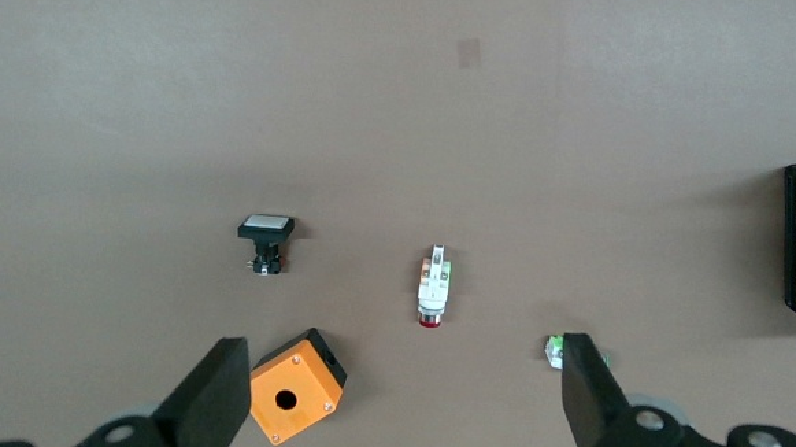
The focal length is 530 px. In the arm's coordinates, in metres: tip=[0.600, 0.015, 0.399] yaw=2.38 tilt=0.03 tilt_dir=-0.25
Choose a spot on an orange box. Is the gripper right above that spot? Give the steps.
Orange box: pixel (296, 384)
Going straight down, the gripper lands at: (443, 166)
Offset right in the picture ≈ -0.149 m
Offset up in the picture ≈ -0.209 m
Picture right, in the arm's axes = (cos(yaw), sin(yaw)) = (cos(2.38), sin(2.38)) = (-0.724, 0.690)
Picture up, in the arm's axes = (-sin(yaw), cos(yaw)) = (-0.690, -0.724)
Move = offset right · picture right + offset up · picture up = -0.149 · (-0.724, 0.690) + (-0.209) · (-0.690, -0.724) = (0.252, 0.049) m
Target = tip + move = (0.600, 0.015) + (0.252, 0.049) = (0.852, 0.064) m
Length of the move = √(0.252² + 0.049²) = 0.257 m
Lined up (within 0.02 m)? 0.257 ≥ 0.02, so no
